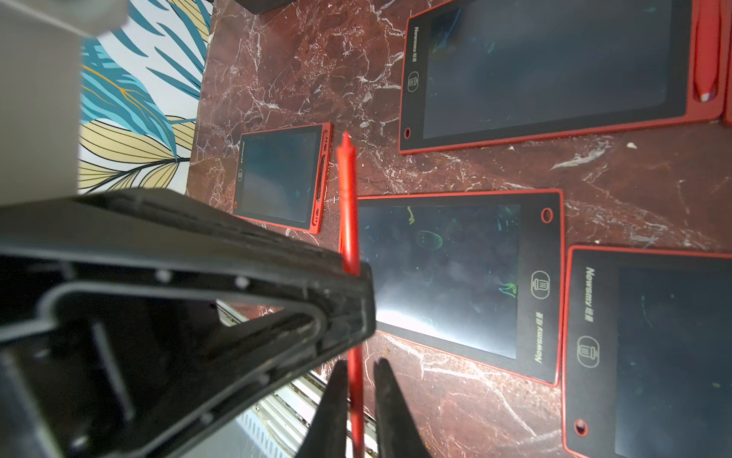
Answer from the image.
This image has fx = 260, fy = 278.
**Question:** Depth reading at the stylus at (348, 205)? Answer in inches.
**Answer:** 2.6

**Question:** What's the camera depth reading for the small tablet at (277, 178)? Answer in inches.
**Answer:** 16.0

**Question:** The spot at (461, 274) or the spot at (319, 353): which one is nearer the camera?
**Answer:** spot at (319, 353)

